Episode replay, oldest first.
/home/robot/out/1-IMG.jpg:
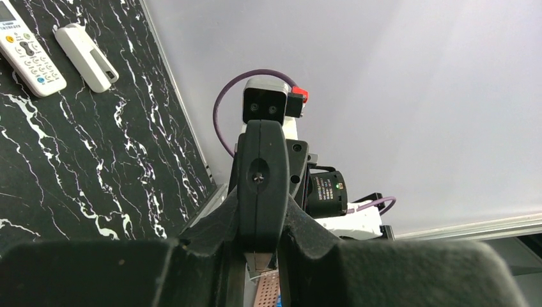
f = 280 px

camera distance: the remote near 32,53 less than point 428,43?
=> Yes.
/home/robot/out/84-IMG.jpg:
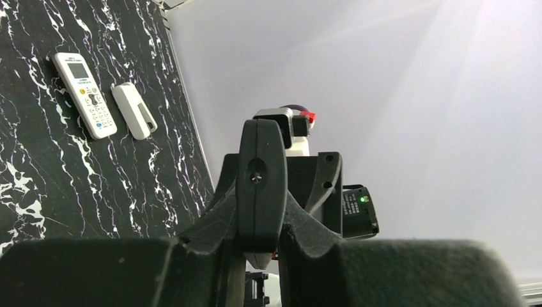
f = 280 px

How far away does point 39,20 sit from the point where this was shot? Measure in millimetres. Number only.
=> 397
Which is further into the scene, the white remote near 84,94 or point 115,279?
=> white remote near 84,94
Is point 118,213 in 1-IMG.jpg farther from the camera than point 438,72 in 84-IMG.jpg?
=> No.
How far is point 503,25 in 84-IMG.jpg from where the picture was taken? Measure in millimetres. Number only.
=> 661
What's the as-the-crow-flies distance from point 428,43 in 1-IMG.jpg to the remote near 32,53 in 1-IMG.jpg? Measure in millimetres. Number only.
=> 759
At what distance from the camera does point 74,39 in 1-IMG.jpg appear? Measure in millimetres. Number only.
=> 425
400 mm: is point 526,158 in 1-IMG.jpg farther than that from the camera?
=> Yes.
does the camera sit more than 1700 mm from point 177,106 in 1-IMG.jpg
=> No.
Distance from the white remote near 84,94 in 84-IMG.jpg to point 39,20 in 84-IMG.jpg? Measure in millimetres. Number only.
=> 120
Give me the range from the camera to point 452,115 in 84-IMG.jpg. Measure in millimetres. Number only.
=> 709
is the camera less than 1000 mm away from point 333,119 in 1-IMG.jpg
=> Yes.
